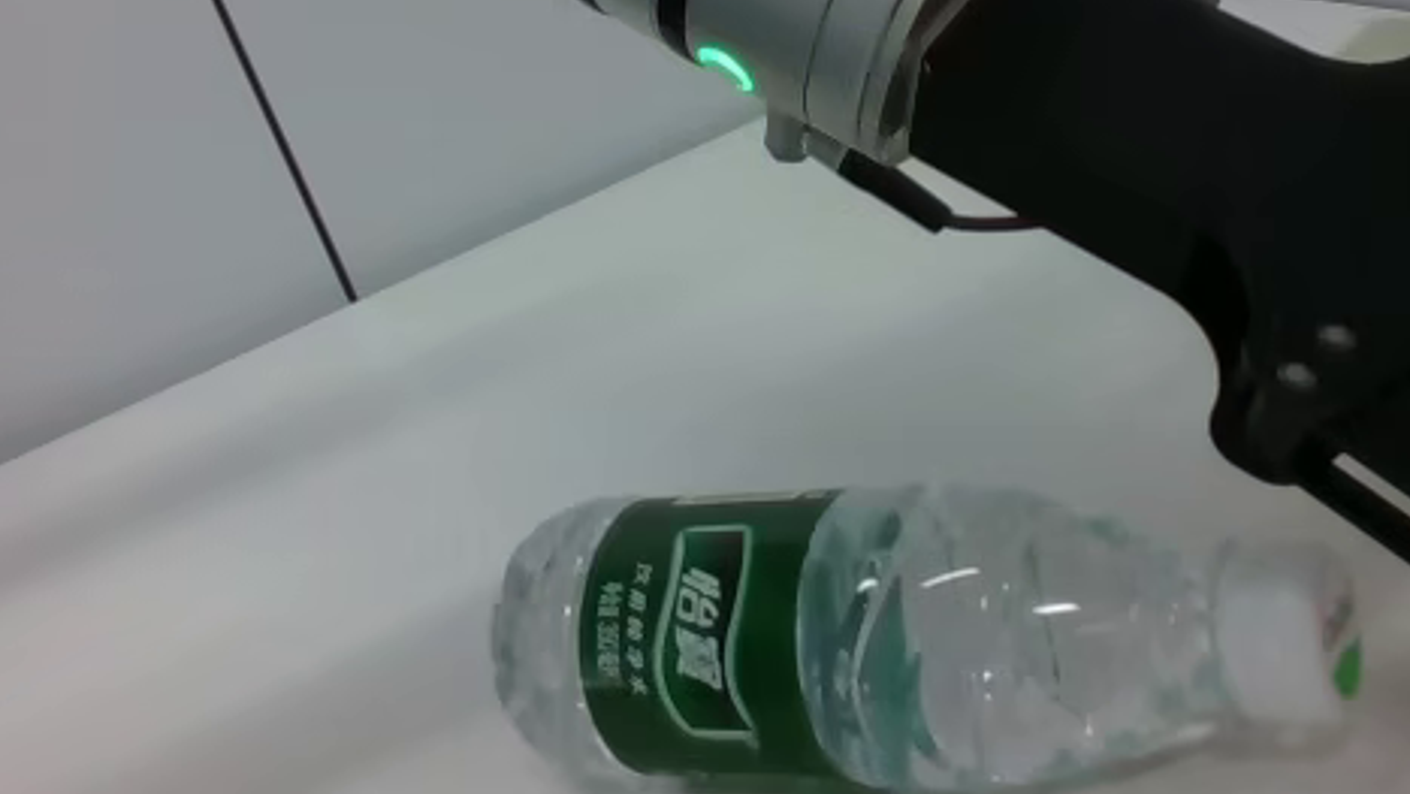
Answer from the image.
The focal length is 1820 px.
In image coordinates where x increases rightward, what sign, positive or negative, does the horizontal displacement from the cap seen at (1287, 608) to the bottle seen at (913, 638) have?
negative
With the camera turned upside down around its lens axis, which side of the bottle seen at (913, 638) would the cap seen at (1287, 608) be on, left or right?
left
